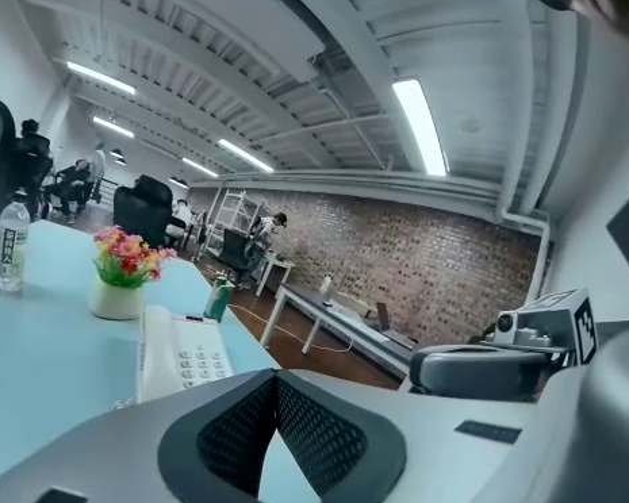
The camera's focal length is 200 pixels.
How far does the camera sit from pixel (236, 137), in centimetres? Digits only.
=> 388
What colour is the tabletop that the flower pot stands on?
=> Light blue
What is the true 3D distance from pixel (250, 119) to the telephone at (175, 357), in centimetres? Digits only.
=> 413
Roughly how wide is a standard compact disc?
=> A standard compact disc is about 12 centimetres across.
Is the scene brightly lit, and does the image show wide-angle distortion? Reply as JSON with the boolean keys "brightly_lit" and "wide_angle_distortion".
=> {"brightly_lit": true, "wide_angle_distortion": true}
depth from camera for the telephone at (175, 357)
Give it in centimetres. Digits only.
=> 23
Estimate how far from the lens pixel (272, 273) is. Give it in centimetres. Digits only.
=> 421
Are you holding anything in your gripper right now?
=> No, the gripper doesn't appear to be holding anything.
